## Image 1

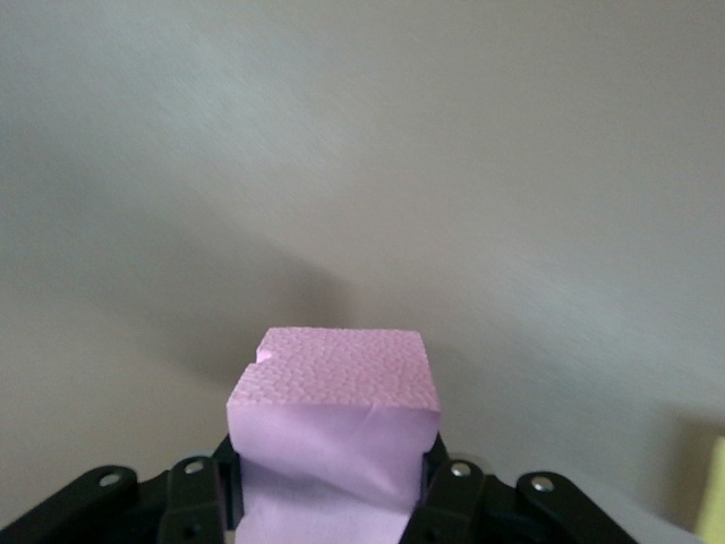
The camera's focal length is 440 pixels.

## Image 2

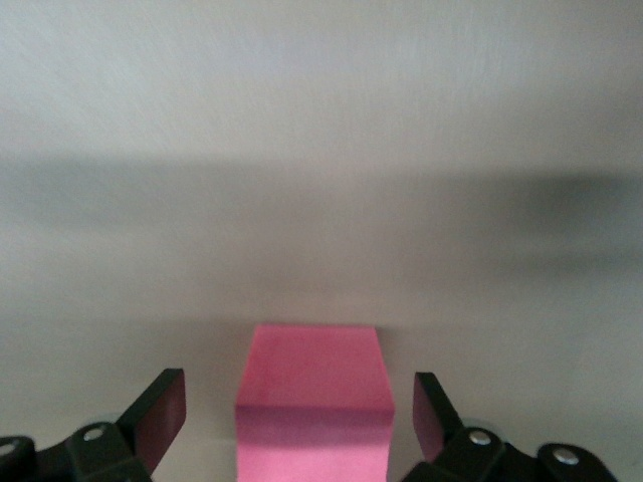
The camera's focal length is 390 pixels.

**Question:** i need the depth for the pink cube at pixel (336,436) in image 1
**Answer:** 12.2 cm.

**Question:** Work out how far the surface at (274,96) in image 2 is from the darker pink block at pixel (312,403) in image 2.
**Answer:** 12.4 cm.

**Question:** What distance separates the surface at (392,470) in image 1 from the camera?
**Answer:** 12.4 cm.

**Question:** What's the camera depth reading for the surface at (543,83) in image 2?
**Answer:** 16.3 cm.

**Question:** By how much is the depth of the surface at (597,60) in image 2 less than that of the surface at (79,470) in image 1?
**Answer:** 8.3 cm.

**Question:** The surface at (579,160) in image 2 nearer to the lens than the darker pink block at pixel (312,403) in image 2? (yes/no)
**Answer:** No.

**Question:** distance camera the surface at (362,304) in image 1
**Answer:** 23.3 cm.

